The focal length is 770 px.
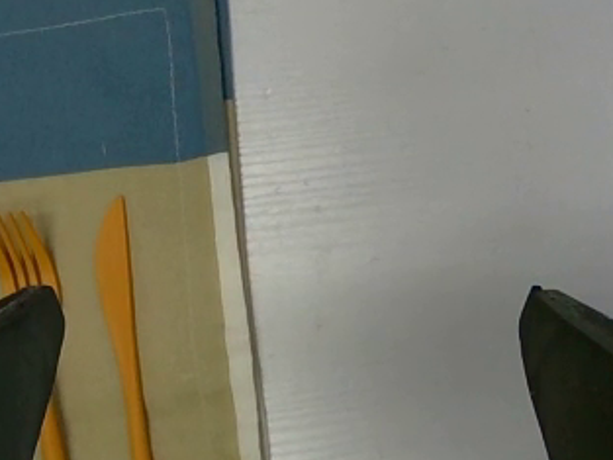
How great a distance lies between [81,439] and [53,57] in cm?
15.2

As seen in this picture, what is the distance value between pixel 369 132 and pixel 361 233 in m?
0.040

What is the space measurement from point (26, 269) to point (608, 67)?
241 millimetres

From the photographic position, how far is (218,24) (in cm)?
30.2

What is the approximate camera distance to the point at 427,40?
0.300 metres

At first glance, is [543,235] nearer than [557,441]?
No

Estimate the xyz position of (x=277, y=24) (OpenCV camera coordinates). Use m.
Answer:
(-0.012, -0.082, 0.303)

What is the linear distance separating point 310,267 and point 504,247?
2.95 inches

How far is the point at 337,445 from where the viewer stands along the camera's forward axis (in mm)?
303

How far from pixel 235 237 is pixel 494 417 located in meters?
0.121

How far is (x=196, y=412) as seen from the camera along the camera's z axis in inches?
11.89

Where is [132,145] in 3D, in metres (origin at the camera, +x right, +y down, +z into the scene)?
(-0.069, -0.033, 0.303)

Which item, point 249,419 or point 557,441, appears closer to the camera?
point 557,441

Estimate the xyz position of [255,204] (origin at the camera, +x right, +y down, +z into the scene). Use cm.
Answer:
(-2.0, -1.0, 30.3)

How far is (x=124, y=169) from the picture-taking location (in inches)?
11.94

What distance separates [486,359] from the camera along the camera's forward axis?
300 millimetres

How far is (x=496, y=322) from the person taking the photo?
0.300 meters

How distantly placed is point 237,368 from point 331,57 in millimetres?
127

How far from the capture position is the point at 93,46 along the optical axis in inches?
11.95

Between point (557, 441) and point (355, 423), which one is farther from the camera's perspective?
point (355, 423)

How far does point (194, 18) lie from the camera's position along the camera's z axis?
0.302 metres
